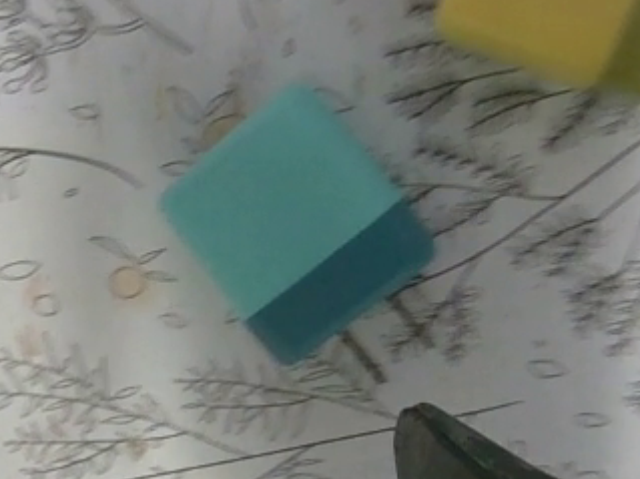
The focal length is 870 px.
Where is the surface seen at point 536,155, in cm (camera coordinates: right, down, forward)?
(4.5, -1.7, 19.5)

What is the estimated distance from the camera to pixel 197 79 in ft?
0.655

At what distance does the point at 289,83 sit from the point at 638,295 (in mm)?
88

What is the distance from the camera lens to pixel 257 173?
18.2 centimetres

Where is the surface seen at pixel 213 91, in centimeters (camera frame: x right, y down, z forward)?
(-2.5, -3.4, 20.0)

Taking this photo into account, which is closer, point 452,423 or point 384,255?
point 452,423

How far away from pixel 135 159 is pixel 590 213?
102mm

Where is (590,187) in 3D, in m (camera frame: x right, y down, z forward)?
(0.056, -0.010, 0.195)

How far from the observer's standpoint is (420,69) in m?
0.195

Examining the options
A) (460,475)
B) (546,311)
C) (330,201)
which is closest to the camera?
(460,475)

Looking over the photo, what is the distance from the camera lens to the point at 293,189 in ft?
0.590

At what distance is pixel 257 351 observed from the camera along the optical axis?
0.205 metres

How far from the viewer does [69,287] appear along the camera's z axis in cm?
20.8

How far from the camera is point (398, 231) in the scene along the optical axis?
181 mm

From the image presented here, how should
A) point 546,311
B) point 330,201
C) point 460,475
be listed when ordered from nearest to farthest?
point 460,475
point 330,201
point 546,311

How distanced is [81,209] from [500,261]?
3.85 inches

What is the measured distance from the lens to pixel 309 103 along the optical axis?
0.604ft

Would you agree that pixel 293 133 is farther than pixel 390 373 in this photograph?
No

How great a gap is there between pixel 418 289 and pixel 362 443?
1.54 inches

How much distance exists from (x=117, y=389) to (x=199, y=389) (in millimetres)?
21

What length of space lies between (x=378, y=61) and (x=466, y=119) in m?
0.023

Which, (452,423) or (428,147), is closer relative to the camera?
(452,423)

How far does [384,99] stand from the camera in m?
0.197
